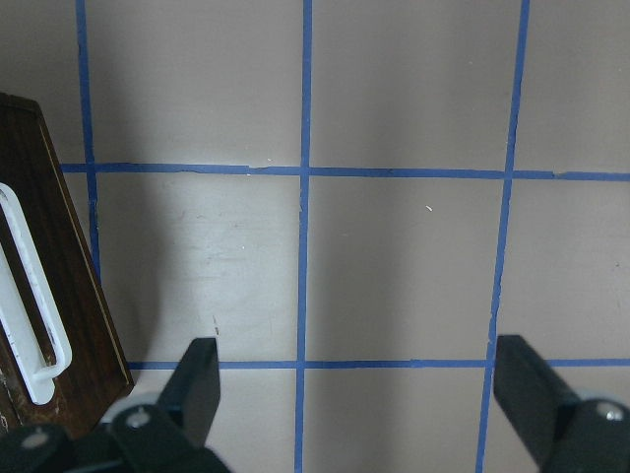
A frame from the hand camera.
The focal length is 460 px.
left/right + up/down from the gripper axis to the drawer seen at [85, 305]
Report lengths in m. Left by 0.271 meters / down by 0.103 meters.
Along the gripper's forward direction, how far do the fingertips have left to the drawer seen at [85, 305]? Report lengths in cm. Approximately 30.9 centimeters.
